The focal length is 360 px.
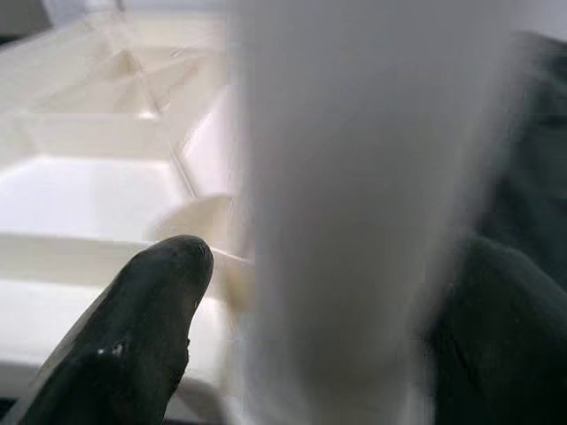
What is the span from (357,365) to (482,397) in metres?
0.024

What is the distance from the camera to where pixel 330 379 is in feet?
0.236

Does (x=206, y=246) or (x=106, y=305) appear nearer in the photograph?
(x=106, y=305)

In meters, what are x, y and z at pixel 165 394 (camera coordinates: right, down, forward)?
(-0.022, 0.035, 0.067)

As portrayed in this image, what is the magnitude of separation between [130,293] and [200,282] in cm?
2.5

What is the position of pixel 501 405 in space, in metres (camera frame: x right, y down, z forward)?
(0.040, 0.036, 0.064)

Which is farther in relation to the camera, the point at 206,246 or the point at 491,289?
the point at 206,246

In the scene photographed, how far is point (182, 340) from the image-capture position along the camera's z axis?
2.99 inches

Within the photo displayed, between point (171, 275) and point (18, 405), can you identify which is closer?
point (18, 405)

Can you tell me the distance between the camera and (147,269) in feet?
0.236

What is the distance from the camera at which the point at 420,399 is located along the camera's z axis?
0.080 meters

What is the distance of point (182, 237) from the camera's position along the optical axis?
9.6 centimetres

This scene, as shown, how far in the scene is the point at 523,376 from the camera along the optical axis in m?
0.061

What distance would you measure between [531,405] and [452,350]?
16 mm

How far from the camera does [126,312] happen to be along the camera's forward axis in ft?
0.201

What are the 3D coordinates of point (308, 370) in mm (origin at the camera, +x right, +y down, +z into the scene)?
(5, 33, 72)

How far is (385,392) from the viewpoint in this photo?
2.95 inches

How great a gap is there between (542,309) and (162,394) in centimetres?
6.9

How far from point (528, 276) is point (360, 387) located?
39 millimetres

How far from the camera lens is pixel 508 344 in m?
0.064
